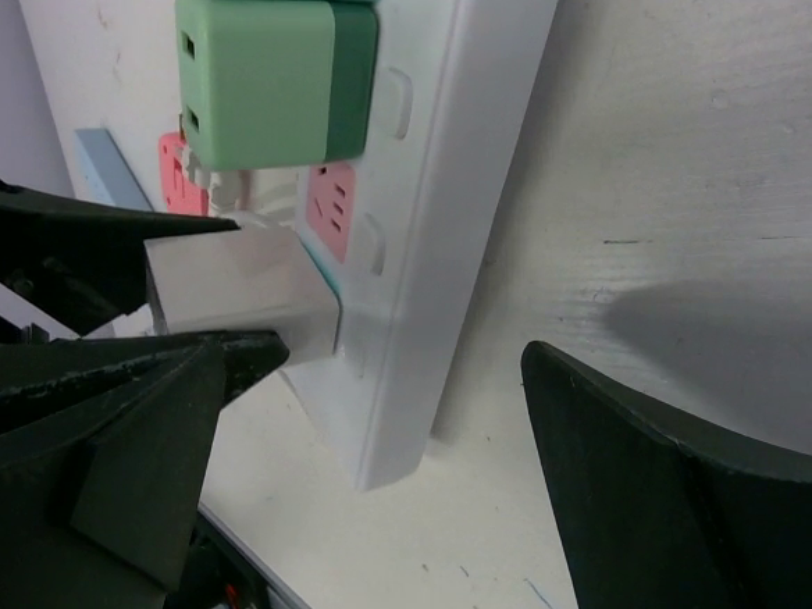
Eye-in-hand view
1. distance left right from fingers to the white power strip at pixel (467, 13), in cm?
right 2.0 cm
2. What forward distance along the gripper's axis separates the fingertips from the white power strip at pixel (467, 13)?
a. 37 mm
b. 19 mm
a.
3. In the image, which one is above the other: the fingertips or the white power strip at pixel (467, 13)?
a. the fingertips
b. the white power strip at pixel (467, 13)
b.
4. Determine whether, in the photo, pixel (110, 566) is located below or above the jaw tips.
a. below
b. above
a.
